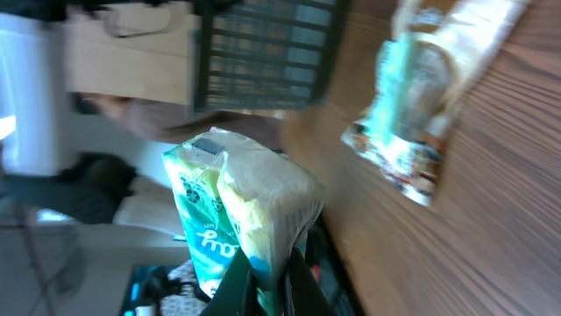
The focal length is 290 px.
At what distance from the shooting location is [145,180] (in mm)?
411

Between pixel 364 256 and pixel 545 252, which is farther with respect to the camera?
pixel 364 256

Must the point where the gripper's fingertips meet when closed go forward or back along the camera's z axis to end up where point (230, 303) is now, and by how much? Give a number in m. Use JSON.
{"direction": "back", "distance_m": 0.035}

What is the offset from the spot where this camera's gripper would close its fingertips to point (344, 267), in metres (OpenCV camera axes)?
(0.109, 0.144, 0.365)

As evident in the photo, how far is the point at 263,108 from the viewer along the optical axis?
0.575 m

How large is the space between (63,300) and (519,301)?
4631mm

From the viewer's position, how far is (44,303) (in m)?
3.403

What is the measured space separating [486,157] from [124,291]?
4.466 metres

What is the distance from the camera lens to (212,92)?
1.730ft

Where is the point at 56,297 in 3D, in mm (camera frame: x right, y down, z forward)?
(-2720, 1720, 3458)

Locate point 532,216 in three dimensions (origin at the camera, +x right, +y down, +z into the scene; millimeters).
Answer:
(188, 44, 208)

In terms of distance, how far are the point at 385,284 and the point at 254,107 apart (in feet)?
1.252

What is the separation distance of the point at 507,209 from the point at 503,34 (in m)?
0.148

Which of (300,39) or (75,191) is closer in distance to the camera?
(75,191)

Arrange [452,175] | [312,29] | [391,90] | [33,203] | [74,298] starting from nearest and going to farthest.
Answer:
1. [452,175]
2. [391,90]
3. [33,203]
4. [312,29]
5. [74,298]

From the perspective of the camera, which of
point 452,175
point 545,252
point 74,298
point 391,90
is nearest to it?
point 545,252

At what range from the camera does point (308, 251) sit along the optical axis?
0.536 m

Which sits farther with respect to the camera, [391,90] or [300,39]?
[300,39]

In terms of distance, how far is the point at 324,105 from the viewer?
0.610 meters

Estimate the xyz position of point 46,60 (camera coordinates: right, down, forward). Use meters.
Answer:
(-0.249, -0.104, 0.302)

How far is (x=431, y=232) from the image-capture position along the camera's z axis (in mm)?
296

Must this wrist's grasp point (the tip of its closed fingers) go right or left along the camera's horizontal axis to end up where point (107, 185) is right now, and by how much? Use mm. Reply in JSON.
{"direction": "left", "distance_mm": 223}

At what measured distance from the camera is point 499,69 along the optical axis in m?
0.244

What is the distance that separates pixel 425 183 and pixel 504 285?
10.4cm

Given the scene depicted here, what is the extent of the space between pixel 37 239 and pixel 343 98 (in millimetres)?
4440

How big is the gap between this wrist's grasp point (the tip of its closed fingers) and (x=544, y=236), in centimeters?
21.8

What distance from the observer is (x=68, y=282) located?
11.601 ft
